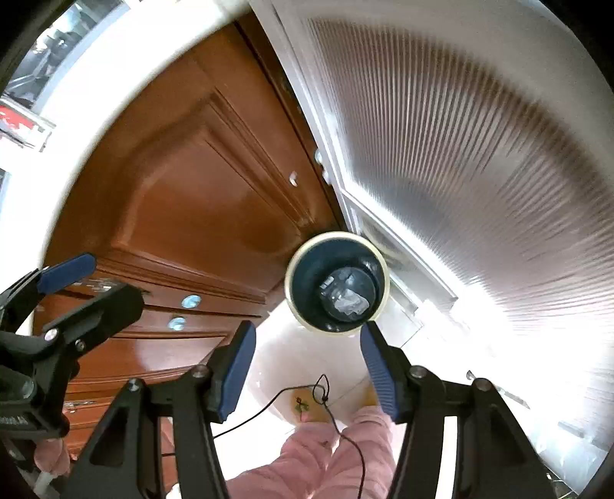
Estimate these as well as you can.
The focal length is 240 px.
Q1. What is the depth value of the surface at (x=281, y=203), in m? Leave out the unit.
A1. 0.391

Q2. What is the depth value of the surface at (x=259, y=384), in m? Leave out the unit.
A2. 0.743

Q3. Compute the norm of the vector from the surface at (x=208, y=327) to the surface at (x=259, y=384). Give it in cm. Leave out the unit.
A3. 34.8

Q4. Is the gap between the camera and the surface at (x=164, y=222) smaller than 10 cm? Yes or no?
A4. no

